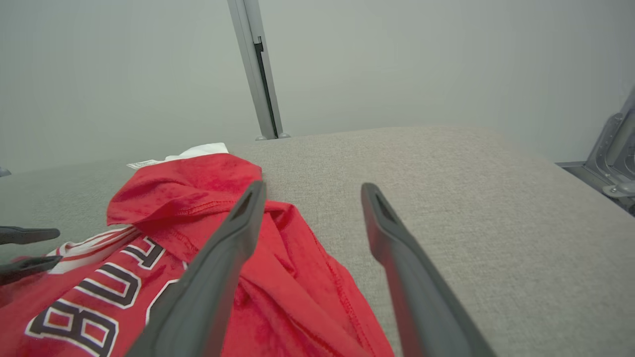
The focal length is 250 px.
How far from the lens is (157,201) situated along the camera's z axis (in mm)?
193

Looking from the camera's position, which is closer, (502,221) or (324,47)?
(502,221)

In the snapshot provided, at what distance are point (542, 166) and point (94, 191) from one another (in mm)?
575

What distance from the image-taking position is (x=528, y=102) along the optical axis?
2.091ft

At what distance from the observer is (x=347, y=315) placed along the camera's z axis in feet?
0.510

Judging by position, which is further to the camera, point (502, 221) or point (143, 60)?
point (143, 60)

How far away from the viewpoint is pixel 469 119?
670 millimetres

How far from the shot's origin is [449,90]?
632 mm

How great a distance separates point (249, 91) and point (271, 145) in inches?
12.34

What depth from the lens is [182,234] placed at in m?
0.196

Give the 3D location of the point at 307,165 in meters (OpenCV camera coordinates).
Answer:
(-0.011, -0.013, 0.318)

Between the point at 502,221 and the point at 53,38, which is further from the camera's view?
the point at 53,38

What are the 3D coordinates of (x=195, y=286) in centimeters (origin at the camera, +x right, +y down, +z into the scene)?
(-3.0, 2.8, 6.1)

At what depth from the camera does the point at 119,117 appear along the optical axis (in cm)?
68.1

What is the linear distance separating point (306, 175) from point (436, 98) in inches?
20.50

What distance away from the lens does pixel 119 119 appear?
0.684 m

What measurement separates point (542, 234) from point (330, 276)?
182 mm

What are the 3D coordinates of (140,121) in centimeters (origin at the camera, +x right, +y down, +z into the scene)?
(-50.2, -15.6, 68.7)

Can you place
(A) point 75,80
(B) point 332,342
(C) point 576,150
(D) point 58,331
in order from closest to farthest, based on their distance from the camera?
(B) point 332,342 < (D) point 58,331 < (A) point 75,80 < (C) point 576,150

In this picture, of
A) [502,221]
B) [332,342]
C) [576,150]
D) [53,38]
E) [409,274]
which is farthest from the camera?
[576,150]

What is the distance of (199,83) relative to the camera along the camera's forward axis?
2.059 ft

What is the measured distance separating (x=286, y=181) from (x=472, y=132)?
294 mm

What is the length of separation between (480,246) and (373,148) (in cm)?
18.4
